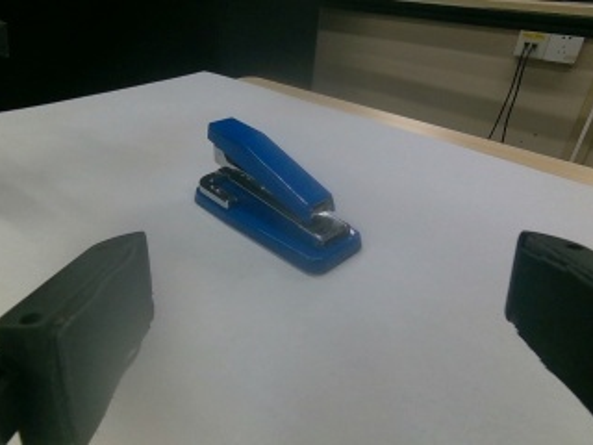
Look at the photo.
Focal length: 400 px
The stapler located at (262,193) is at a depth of 11.0 in.
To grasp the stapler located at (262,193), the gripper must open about 2.2 in.
